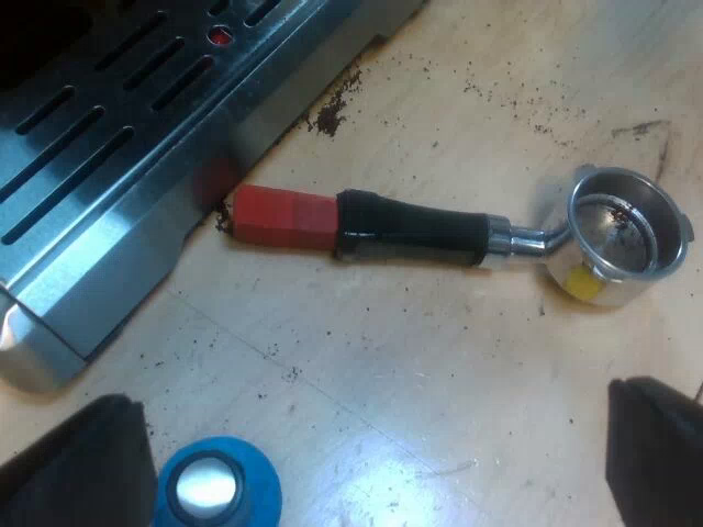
- How far is pixel (322, 507) located from pixel (410, 253)? Report lengths in centimeters. Leave out the unit.
= 11.9
- How far is pixel (410, 253) from where the picture was taken? Report lengths in centimeters. Leave out the unit.
= 31.1
- Say the depth of pixel (322, 507). Report lengths in centimeters. Leave out the unit.
= 27.7
- For the log: distance between pixel (633, 60) and pixel (153, 501)? Report lengths in centimeters. Leave out the unit.
= 38.4
- Estimate the camera's range to pixel (153, 501). Report lengths in centimeters. Leave out the unit.
= 12.3
